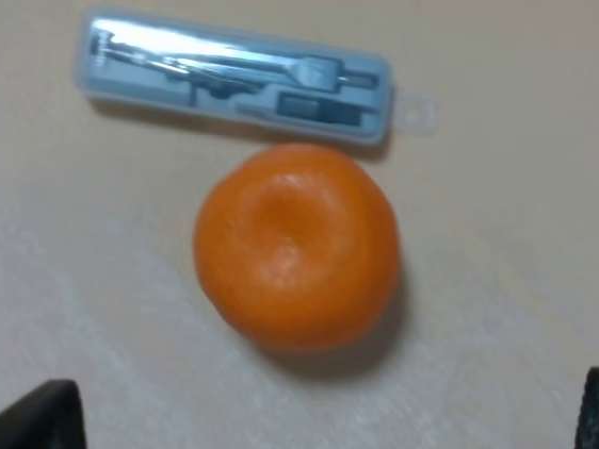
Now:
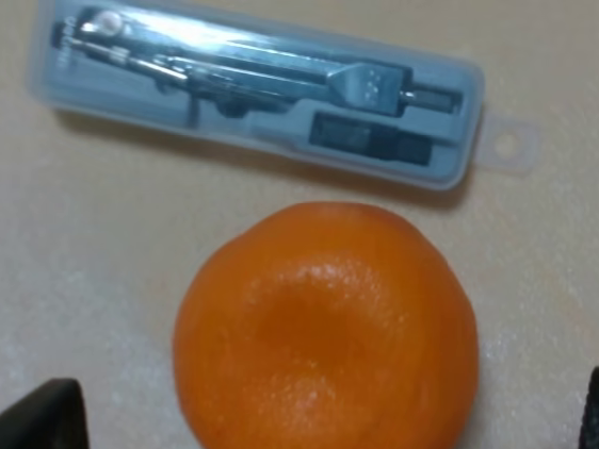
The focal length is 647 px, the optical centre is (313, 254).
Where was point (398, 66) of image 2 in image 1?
[333, 59]
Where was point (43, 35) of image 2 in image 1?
[84, 45]
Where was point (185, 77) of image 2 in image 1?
[187, 71]
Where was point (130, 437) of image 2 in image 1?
[153, 340]
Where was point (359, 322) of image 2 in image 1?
[318, 208]
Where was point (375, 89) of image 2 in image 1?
[319, 75]
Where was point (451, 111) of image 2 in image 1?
[372, 88]
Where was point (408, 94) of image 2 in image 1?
[342, 78]
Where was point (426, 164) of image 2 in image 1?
[358, 125]
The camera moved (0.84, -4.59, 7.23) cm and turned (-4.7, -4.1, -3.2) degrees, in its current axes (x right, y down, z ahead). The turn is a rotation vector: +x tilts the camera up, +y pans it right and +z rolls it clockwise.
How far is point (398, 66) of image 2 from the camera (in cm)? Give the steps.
Match in image 1: (333, 59)
Lens distortion: small
With the camera's turn undone = (333, 59) rotated by (4.7, 4.1, 3.2) degrees = (394, 1)
Disparity in y = 1 − 66 = -65 px
Pixels from centre = 1 − 254 = -253 px
Depth = (focal length × move down − pixels from centre × move ahead) ÷ disparity = (647 × (-4.59) − (-253) × 7.23) ÷ (-65) = (-2969.73 − (-1829.19)) ÷ (-65) = -1140.54 ÷ (-65) = 17.5 cm
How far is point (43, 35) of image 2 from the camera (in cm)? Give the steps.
Match in image 1: (84, 45)
Lens distortion: small
With the camera's turn undone = (84, 45) rotated by (4.7, 4.1, 3.2) degrees = (142, -21)
Disparity in x = 142 − 43 = 99 px
Pixels from centre = 142 − 313 = -171 px
Depth = (focal length × move right − pixels from centre × move ahead) ÷ disparity = (647 × 0.84 − (-171) × 7.23) ÷ 99 = (543.48 − (-1236.33)) ÷ 99 = 1779.81 ÷ 99 = 18.0 cm
